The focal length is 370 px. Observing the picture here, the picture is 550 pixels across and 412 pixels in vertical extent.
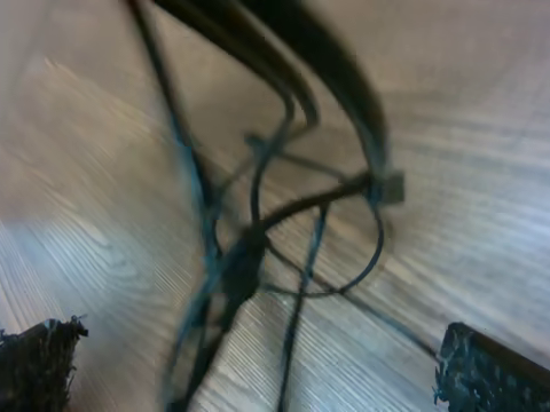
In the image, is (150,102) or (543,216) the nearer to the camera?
(543,216)

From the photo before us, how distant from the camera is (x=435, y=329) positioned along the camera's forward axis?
0.828ft

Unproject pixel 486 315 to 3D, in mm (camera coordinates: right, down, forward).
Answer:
(134, 69, 239)

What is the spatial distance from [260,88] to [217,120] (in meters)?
0.06

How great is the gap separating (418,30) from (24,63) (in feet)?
2.37

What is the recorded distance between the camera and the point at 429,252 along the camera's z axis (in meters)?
0.26

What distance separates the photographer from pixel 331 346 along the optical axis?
286mm

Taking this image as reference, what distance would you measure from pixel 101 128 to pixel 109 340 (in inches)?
11.10

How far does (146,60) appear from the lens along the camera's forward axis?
1.592 ft

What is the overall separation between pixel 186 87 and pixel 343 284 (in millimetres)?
290

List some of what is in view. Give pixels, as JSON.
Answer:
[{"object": "cables", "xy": [240, 263]}]

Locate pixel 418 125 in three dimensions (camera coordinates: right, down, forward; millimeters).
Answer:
(108, -61, 284)

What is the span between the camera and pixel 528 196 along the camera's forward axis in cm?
23.9

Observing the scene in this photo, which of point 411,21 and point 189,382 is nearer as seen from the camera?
point 411,21

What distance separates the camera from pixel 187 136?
41.4cm

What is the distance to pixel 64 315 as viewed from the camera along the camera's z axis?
0.47m

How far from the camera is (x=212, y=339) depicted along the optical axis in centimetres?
34.5

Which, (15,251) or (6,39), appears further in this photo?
(6,39)
